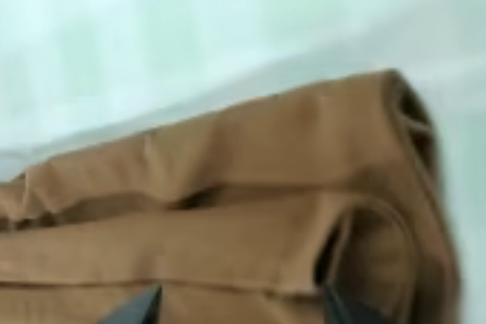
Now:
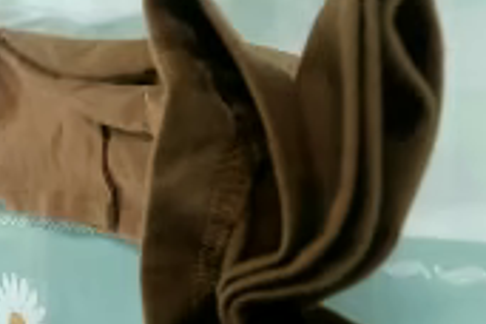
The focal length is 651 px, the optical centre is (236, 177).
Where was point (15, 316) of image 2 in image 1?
out of view
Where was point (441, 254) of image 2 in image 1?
out of view
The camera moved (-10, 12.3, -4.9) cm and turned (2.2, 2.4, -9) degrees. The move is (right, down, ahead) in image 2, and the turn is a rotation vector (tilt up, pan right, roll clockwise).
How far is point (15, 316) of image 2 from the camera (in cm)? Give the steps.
Same point in image 1: out of view, so can't triangulate
Depth ≈ 66.6 cm
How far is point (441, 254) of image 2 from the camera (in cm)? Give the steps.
Same point in image 1: out of view, so can't triangulate
Depth ≈ 34.8 cm
